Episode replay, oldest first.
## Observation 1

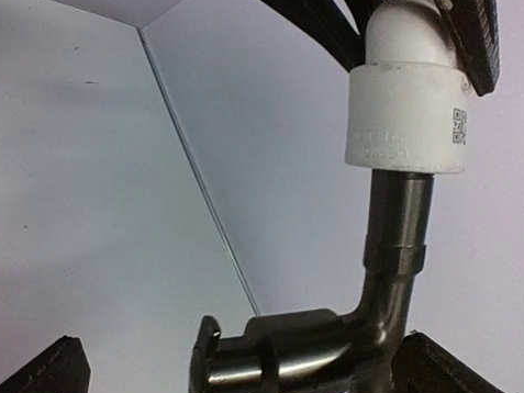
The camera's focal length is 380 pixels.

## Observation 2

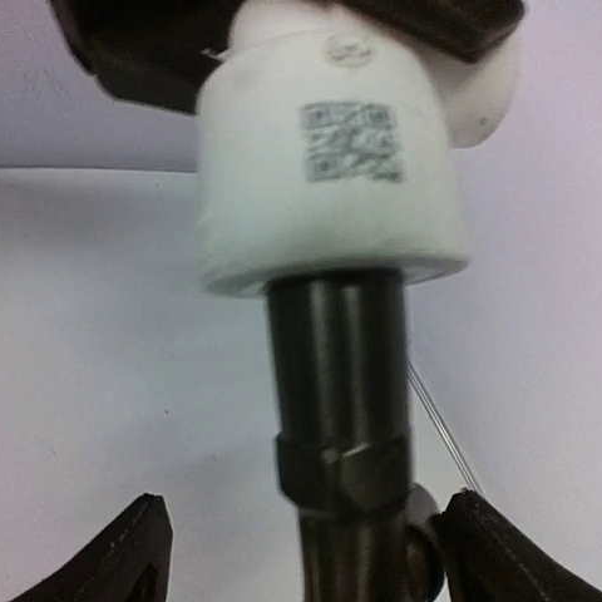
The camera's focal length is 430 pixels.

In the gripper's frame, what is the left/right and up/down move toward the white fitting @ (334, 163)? I'd say 0.0 inches right and 3.2 inches up.
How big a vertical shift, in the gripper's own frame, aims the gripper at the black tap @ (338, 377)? Move 2.3 inches up.
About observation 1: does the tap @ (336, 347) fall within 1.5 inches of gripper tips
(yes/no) Yes.
